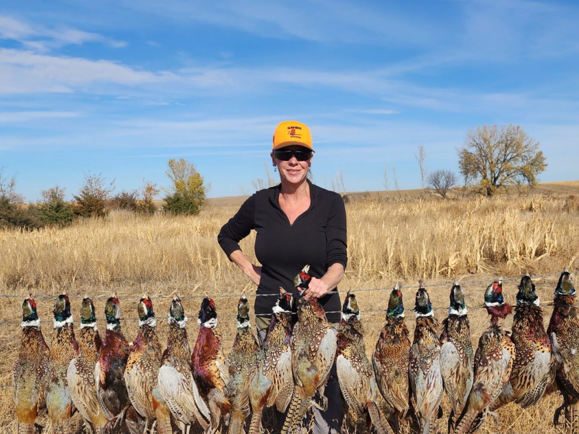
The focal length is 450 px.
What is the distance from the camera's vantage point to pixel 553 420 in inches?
124

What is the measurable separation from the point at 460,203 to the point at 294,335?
1943 centimetres

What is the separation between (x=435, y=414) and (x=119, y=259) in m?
8.72

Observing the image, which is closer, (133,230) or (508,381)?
(508,381)

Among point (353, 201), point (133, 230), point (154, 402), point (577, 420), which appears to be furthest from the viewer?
point (353, 201)

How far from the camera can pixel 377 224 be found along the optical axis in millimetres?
13235

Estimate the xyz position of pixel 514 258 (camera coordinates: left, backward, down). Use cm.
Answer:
(-481, -955, 89)

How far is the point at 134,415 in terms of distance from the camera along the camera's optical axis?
264 cm

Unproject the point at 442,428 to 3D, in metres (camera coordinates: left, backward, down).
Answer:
(-1.19, -3.44, 1.64)

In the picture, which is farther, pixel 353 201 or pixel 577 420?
pixel 353 201

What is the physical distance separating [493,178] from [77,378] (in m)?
46.6

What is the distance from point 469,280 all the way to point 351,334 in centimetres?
709

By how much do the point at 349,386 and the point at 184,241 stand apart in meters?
9.22

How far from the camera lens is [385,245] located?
9.63 meters

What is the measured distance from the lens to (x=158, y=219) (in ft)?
61.3

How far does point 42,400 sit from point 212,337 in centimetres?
101

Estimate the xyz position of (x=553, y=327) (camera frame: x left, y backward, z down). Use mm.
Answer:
(-1596, -2696, 668)

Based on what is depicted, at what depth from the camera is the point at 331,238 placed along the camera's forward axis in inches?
121

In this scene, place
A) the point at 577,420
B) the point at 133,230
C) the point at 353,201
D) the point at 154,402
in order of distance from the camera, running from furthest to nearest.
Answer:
the point at 353,201 > the point at 133,230 > the point at 577,420 > the point at 154,402

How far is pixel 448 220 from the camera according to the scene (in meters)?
11.9

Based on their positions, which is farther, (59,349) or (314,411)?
(314,411)

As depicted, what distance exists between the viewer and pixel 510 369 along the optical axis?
2503 millimetres

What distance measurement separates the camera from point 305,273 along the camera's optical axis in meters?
2.49
